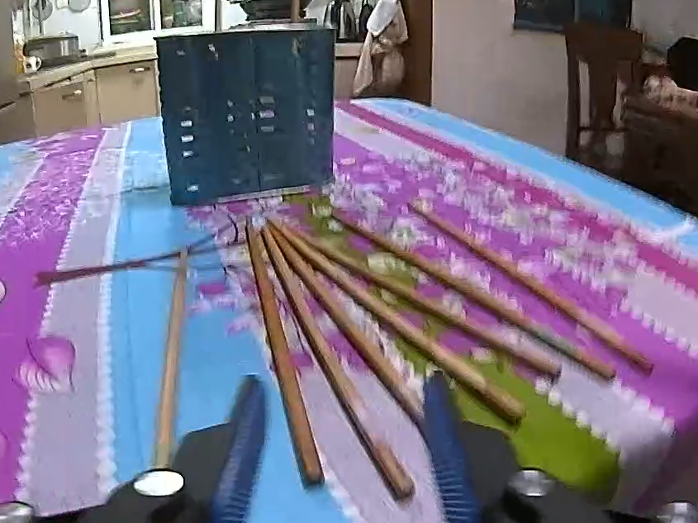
Question: how wide the dark blue perforated utensil holder is?
(1) 68.6 cm (2) 40.6 cm (3) 14.2 cm (4) 24.1 cm
Answer: 3

Question: Give me the range from the camera to the dark blue perforated utensil holder.
(1) 38.8 cm (2) 20.2 cm
Answer: 1

